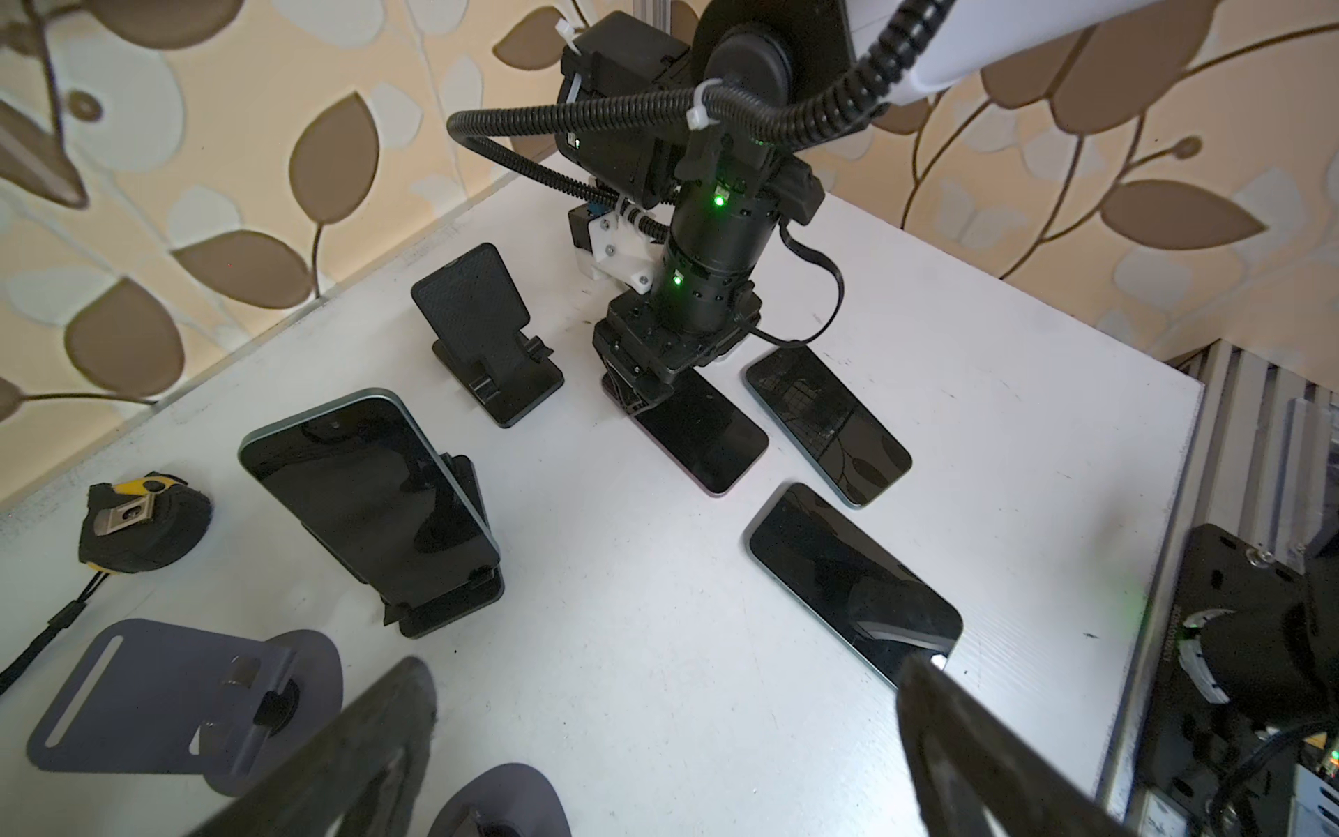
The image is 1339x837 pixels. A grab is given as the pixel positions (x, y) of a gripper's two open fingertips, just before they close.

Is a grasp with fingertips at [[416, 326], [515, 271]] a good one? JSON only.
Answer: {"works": true}

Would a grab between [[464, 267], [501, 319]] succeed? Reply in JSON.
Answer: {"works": true}

